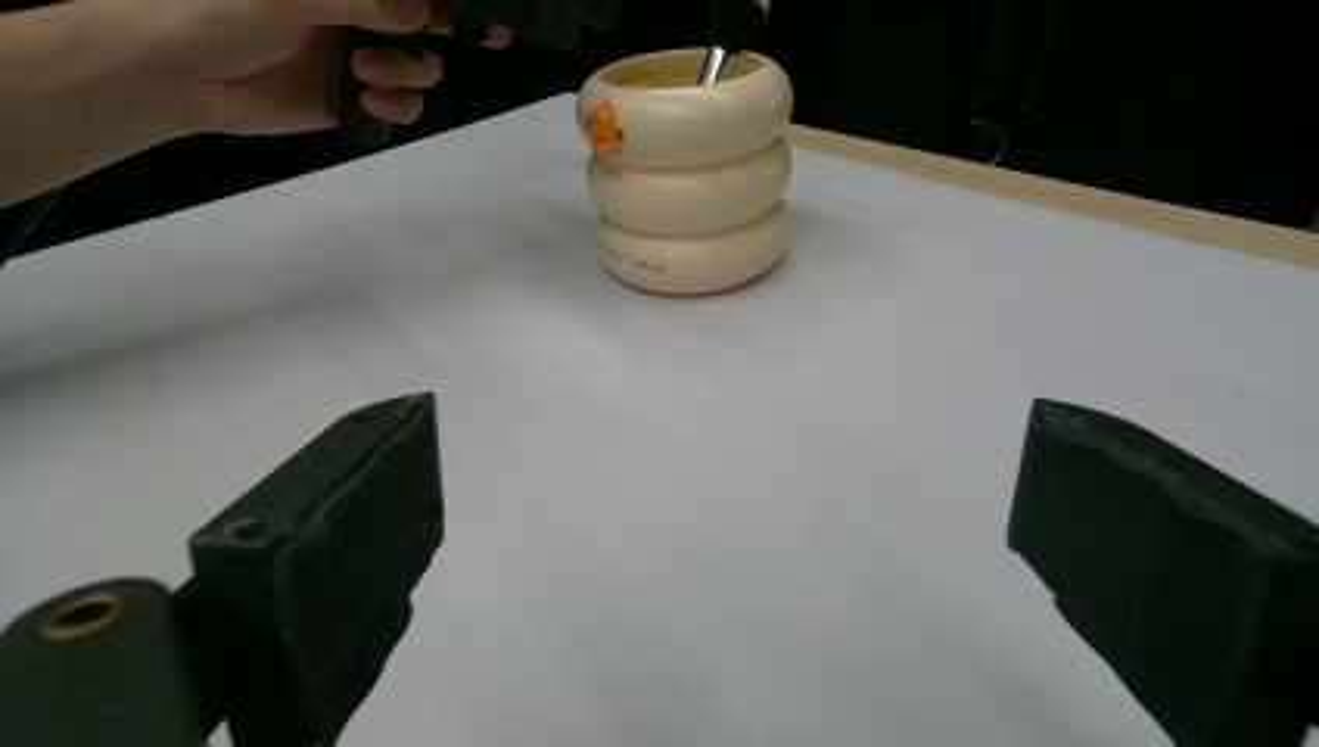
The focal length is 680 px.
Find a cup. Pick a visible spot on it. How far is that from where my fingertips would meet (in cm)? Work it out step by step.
Where the fingertips would meet: pixel (711, 412), depth ~ 11.2 cm
Cup: pixel (689, 169), depth ~ 30.0 cm
Forward = object depth - fingertip depth = 30.0 - 11.2 = 18.8 cm
Right of the fingertips ~ 0.5 cm
Down from the fingertips ~ -9.7 cm
Total distance = sqrt(forward**2 + right**2 + down**2) = sqrt(18.8**2 + 0.5**2 + (-9.7)**2) = 21.2 cm
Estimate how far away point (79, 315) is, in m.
0.39
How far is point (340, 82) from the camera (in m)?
0.32
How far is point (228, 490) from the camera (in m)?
0.26
